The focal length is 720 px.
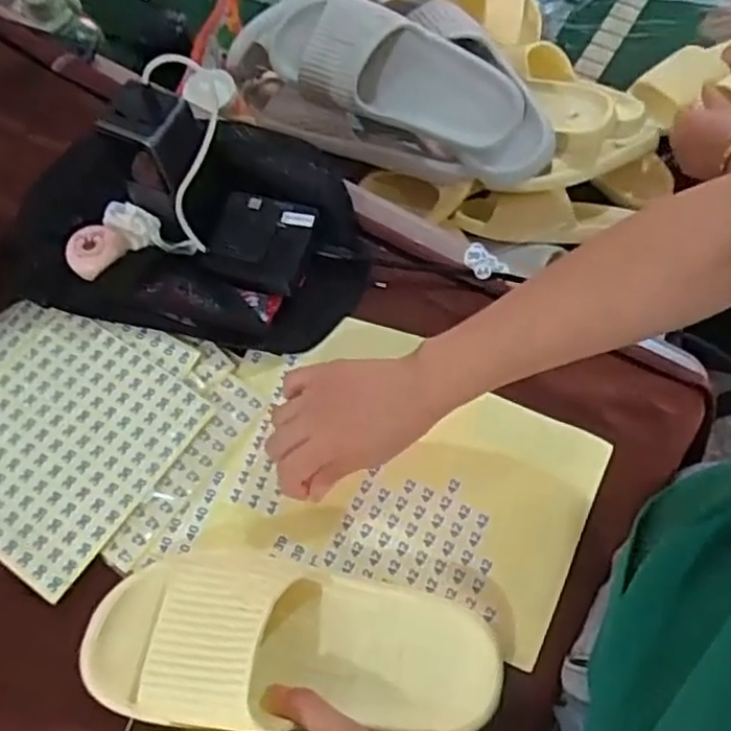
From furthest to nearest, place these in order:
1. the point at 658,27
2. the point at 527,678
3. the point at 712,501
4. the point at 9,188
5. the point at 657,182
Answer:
the point at 658,27 > the point at 657,182 > the point at 9,188 > the point at 527,678 > the point at 712,501

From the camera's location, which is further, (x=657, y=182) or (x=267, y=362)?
(x=657, y=182)

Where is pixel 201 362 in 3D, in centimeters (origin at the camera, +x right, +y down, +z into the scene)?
(-12.7, -0.2, 55.9)

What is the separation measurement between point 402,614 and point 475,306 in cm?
24.3

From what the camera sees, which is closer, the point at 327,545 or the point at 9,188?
the point at 327,545

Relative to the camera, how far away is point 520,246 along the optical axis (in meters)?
0.854

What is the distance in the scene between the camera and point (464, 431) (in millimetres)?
529

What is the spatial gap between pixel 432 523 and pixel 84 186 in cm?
41.0

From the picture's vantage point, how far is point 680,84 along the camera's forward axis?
0.949 m

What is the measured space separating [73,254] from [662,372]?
1.538ft

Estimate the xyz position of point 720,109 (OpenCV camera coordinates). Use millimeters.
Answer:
(419, -303, 852)

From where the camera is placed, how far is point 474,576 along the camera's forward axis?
1.605 ft

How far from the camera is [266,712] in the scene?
17.20 inches

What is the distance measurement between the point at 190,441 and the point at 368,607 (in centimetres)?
17.9

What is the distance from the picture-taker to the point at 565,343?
42.5 centimetres

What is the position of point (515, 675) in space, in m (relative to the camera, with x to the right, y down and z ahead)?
(0.095, 0.197, 0.458)

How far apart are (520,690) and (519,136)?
50.8 centimetres

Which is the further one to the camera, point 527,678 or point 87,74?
point 87,74

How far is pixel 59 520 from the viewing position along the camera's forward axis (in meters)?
0.510

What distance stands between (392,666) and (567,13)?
101.2 centimetres

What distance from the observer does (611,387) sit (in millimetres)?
544

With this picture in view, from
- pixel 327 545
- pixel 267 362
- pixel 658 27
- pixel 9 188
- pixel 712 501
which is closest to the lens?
pixel 712 501

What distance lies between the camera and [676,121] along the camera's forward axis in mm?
919
